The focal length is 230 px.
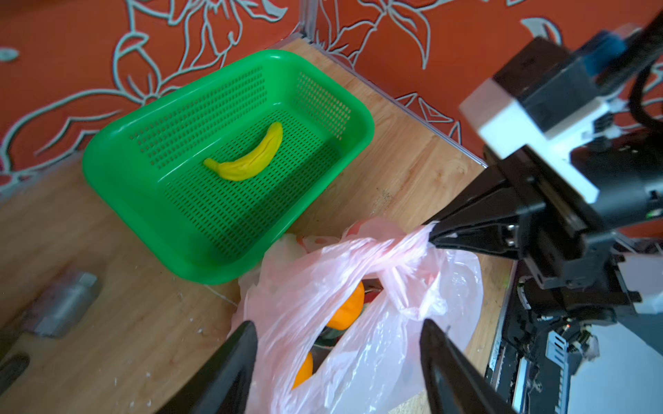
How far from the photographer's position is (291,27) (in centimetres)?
63.6

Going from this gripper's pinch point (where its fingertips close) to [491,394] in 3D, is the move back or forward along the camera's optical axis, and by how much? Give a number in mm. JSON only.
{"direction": "back", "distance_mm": 34}

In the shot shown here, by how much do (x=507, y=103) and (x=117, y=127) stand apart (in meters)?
0.43

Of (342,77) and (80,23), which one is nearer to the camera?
(80,23)

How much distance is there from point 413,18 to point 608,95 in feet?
1.74

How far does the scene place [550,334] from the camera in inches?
16.33

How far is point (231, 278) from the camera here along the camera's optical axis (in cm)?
26.4

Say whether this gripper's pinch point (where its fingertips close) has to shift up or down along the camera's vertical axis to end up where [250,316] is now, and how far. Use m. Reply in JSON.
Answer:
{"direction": "down", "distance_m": 0.050}

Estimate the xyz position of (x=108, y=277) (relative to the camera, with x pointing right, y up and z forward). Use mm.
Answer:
(-304, -98, 311)

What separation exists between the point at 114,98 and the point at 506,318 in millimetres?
766

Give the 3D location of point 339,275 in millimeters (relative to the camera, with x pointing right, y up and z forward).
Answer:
(3, -55, 181)

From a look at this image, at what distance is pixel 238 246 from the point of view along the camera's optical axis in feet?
1.19

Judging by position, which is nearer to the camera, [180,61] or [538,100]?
[538,100]

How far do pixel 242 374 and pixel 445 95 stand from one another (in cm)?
67.9

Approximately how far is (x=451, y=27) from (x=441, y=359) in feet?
2.05

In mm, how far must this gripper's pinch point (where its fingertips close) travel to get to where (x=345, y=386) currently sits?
133

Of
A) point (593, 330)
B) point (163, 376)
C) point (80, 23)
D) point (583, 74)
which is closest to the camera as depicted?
point (583, 74)

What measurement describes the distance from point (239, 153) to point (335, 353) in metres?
0.37

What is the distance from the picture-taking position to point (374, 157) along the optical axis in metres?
0.51

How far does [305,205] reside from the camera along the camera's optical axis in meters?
0.32

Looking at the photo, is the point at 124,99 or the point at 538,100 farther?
the point at 124,99

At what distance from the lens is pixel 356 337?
19.5cm

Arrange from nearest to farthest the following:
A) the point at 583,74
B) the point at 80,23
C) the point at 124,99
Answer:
1. the point at 583,74
2. the point at 80,23
3. the point at 124,99

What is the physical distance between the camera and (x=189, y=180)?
0.39 meters

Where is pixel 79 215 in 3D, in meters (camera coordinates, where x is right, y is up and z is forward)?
(-0.371, -0.021, 0.336)

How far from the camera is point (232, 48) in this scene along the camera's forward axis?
0.52m

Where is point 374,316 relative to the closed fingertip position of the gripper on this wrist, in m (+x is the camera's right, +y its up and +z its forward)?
(0.033, -0.042, 0.104)
